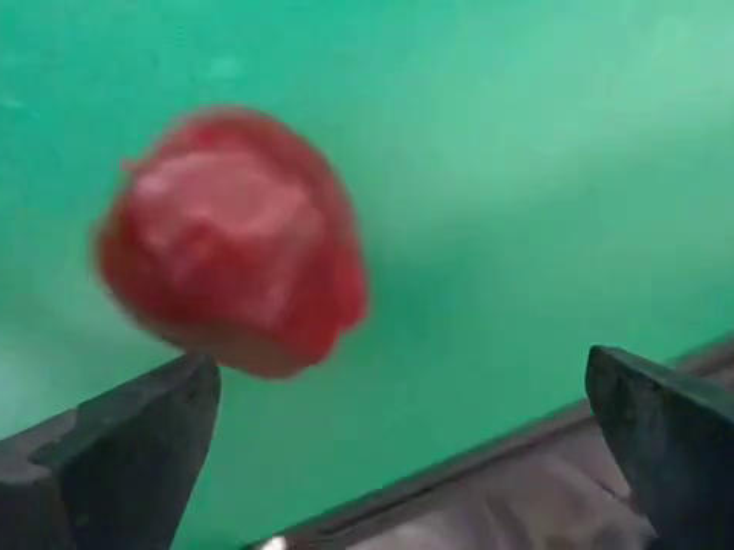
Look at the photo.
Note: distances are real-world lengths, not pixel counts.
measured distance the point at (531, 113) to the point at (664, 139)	5.8cm
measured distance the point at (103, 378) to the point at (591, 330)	20.3cm
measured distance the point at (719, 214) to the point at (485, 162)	10.4cm
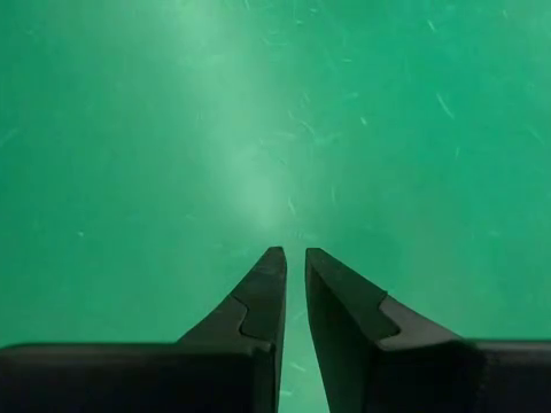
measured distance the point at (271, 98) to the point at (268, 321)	20.4cm
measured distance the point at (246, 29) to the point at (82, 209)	16.9cm
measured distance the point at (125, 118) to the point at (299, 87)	12.2cm
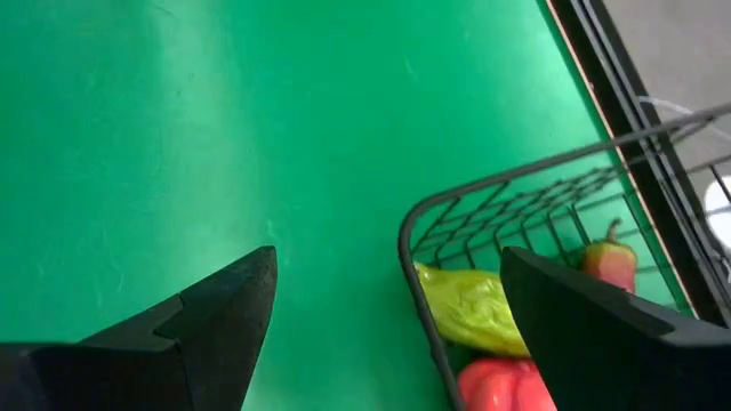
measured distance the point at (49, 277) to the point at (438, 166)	28.2cm
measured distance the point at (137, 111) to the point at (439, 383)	29.4cm
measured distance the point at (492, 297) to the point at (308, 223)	13.5cm
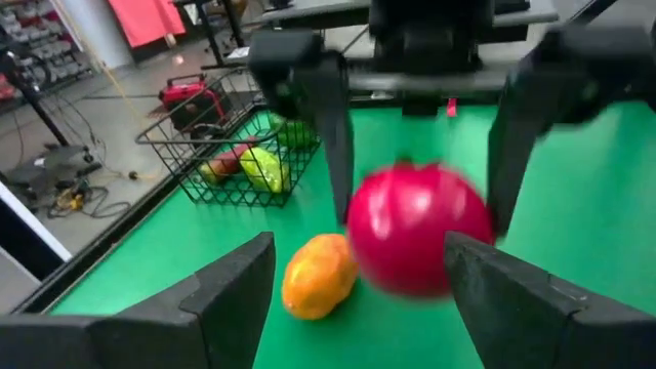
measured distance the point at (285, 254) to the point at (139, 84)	521.8cm
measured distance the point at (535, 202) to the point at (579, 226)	5.1cm
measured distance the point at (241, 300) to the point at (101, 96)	568.0cm
